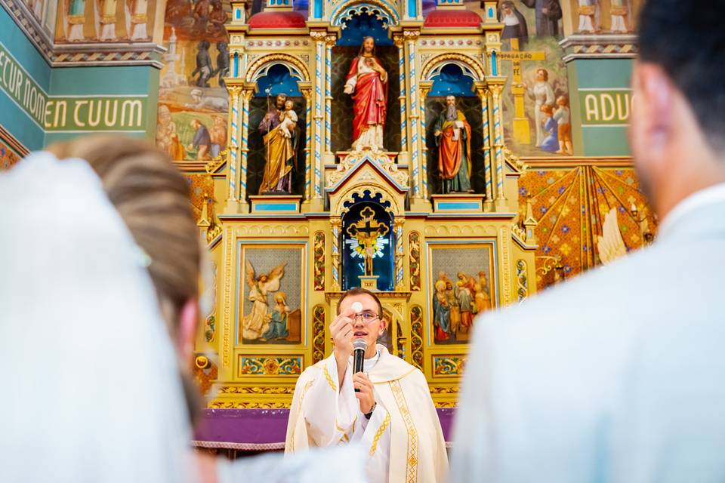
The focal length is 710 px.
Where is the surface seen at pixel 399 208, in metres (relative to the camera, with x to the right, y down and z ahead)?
(0.42, -0.37, 7.88)

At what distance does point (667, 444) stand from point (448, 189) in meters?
7.57

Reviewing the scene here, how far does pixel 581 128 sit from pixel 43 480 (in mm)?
8859

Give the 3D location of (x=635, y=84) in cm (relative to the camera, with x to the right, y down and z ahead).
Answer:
(46, -26, 119)

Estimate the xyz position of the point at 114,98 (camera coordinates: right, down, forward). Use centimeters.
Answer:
(-325, -187, 923)

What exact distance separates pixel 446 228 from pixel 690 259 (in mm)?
7187

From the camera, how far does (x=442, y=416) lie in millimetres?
7129

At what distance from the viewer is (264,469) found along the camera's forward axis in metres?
1.30

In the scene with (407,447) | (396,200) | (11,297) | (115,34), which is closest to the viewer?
(11,297)

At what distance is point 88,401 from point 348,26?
8.68 meters

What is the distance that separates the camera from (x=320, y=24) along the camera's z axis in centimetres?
858

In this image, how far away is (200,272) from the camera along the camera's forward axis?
1.25 m

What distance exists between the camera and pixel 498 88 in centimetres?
861

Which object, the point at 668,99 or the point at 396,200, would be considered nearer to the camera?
the point at 668,99

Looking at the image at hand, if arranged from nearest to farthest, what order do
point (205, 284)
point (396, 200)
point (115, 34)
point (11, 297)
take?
point (11, 297) < point (205, 284) < point (396, 200) < point (115, 34)

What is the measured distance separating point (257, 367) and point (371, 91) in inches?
139

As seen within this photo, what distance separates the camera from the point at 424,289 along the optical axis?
787cm

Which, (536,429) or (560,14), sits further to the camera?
(560,14)

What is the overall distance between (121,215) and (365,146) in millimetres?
7129

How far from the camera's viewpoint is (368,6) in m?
8.83

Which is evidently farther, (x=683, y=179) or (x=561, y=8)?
(x=561, y=8)

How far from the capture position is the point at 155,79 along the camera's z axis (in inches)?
368

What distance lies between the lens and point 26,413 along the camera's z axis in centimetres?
110
